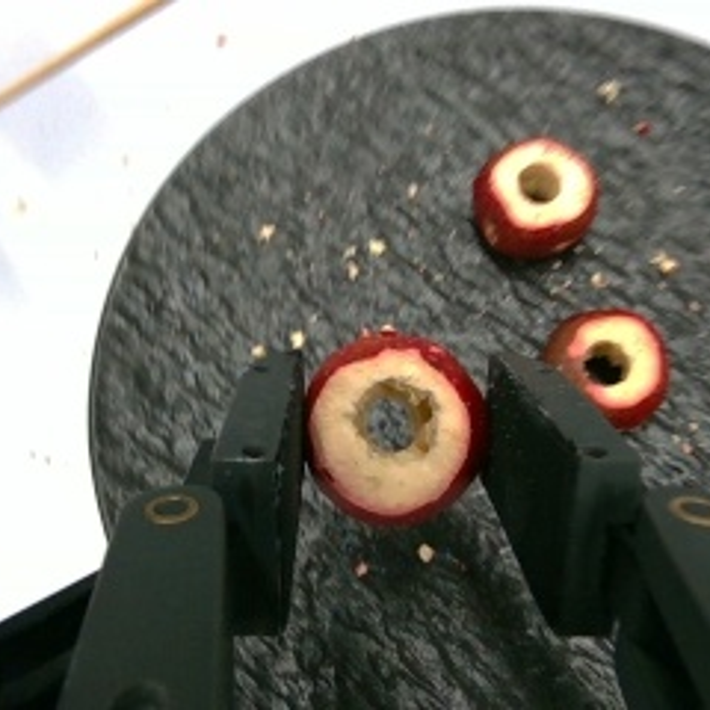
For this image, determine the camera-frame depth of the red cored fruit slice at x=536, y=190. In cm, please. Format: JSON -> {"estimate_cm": 16.5}
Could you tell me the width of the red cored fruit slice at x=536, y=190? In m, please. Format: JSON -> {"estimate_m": 0.030}
